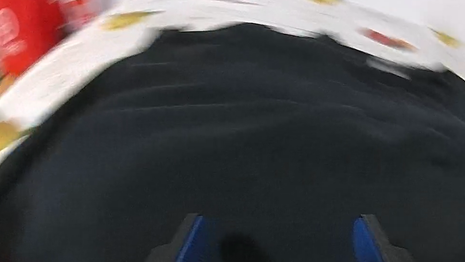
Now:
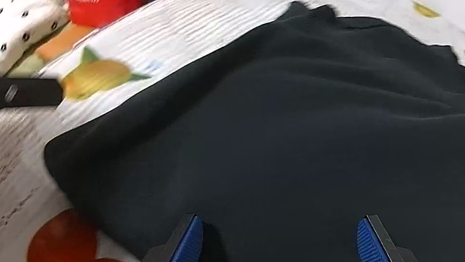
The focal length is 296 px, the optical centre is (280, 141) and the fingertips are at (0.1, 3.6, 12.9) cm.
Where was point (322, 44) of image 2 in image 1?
[165, 68]
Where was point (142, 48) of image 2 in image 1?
[31, 102]
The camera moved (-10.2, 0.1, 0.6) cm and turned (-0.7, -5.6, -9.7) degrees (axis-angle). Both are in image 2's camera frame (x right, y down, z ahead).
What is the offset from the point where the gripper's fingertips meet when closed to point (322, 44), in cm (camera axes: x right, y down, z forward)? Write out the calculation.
In image 1: (165, 68)
Lens distortion: too large to triangulate
Depth by eye ≈ 22.6 cm
Right of the camera ≈ 3.4 cm
Down from the camera ≈ -7.8 cm
From the fingertips = (right, down, depth) - fingertips = (3.4, -7.8, 22.6) - (0.1, 3.6, 12.9) = (3.3, -11.4, 9.7) cm
Is that point where the fingertips would close? no
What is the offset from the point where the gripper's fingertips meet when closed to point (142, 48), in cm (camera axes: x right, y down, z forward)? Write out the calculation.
In image 1: (31, 102)
Lens distortion: too large to triangulate
Depth by eye ≈ 24.6 cm
Right of the camera ≈ -12.9 cm
Down from the camera ≈ -8.7 cm
From the fingertips = (right, down, depth) - fingertips = (-12.9, -8.7, 24.6) - (0.1, 3.6, 12.9) = (-13.0, -12.3, 11.7) cm
Is that point where the fingertips would close? no
